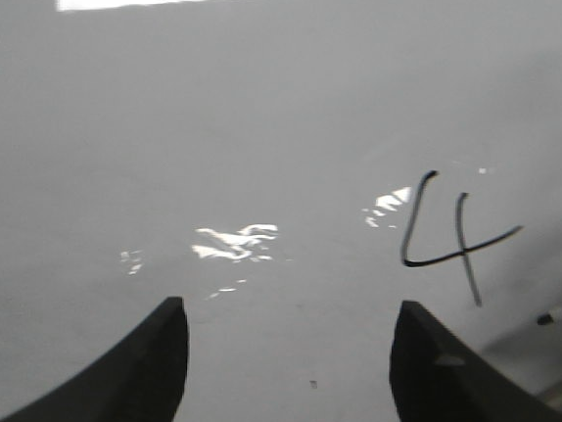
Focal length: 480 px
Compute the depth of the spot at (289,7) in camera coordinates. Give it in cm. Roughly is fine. Around 25 centimeters.
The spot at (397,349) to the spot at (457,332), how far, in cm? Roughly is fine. Just about 19 centimeters.
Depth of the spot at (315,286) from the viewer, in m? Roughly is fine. Close to 0.25 meters.
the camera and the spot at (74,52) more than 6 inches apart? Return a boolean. True
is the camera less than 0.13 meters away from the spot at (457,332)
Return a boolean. False
